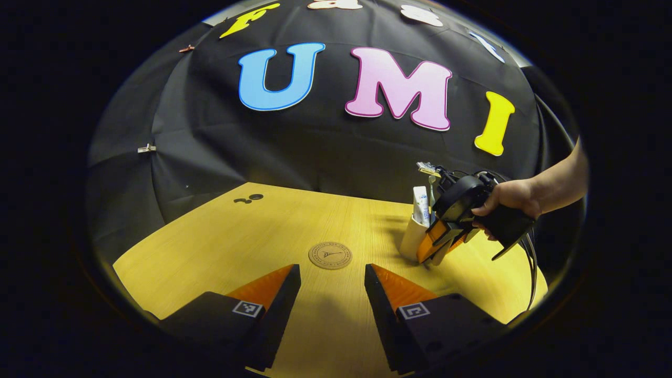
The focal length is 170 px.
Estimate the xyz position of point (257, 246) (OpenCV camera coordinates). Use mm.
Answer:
(-162, 134, 305)

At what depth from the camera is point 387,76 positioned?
406 mm

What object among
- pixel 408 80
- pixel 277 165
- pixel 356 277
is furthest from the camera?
pixel 277 165

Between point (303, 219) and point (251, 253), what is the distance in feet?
0.605

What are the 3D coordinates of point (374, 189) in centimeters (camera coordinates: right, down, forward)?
(14.2, 0.2, 61.4)

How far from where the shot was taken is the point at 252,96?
1.471ft

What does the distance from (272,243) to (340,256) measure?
146mm

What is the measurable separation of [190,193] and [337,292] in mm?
735

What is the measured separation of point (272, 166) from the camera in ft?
1.988

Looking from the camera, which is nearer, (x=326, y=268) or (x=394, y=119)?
(x=326, y=268)

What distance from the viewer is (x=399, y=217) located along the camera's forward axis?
49.5cm

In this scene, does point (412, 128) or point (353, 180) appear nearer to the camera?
point (412, 128)

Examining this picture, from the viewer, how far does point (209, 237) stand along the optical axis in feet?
0.967

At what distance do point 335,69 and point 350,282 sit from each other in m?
0.631

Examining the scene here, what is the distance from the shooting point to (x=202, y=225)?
0.332 metres

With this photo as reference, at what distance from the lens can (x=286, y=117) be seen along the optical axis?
499 mm

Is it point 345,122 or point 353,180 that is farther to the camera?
point 353,180

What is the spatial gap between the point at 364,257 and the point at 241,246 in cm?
25.6

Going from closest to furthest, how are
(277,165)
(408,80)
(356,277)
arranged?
(356,277), (408,80), (277,165)

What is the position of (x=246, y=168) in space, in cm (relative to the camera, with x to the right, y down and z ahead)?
(-36.0, -9.6, 60.6)

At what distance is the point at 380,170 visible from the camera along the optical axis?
574mm

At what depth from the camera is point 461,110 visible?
411mm

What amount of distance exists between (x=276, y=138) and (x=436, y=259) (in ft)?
1.994
